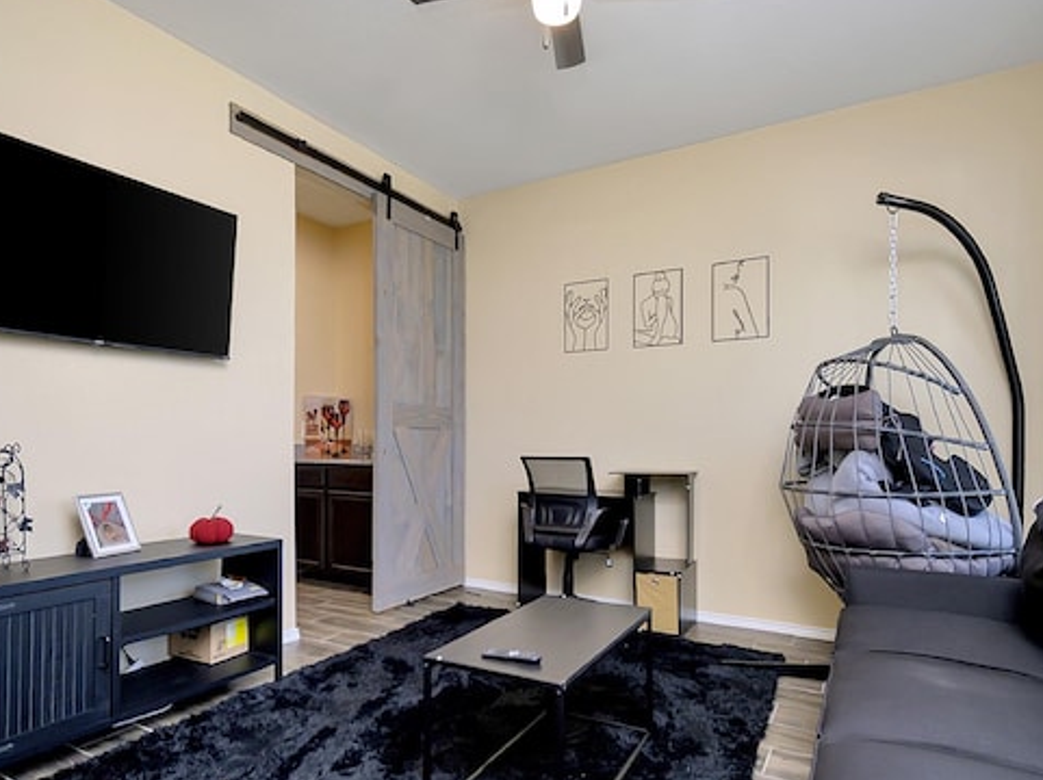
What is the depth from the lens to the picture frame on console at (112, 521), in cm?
261.1
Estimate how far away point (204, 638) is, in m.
2.94
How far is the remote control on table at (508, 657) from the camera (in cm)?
190.1
